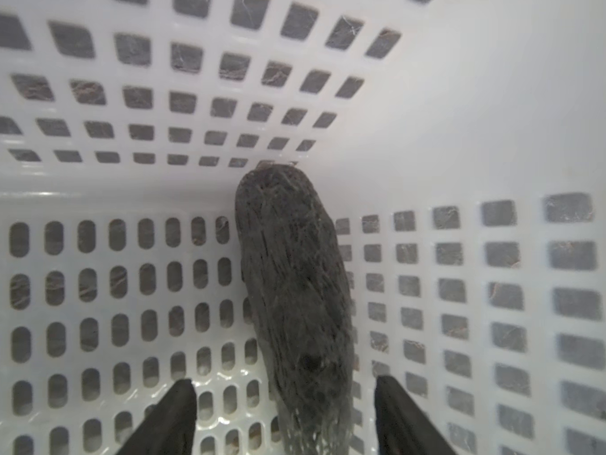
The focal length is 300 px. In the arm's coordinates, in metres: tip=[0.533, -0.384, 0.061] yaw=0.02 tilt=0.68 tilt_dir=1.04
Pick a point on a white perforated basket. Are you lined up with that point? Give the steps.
White perforated basket: pixel (40, 194)
Where the gripper would land if lowered vertically: (247, 369)
Error right in the picture: about -0.071 m
Error up in the picture: about 0.061 m
Picture right, in the arm's axes = (cos(yaw), sin(yaw)) = (cos(0.02), sin(0.02)) = (1.000, 0.020)
Picture up, in the arm's axes = (-sin(yaw), cos(yaw)) = (-0.020, 1.000)
Move = error right * picture right + error up * picture up = -0.071 * (1.000, 0.020) + 0.061 * (-0.020, 1.000) = (-0.072, 0.060) m
Goal = tip + move = (0.533, -0.384) + (-0.072, 0.060) = (0.461, -0.324) m
Length of the move = sqrt((-0.072)^2 + 0.060^2) = 0.094 m
Lined up (within 0.02 m)? 0.094 >= 0.02, so no
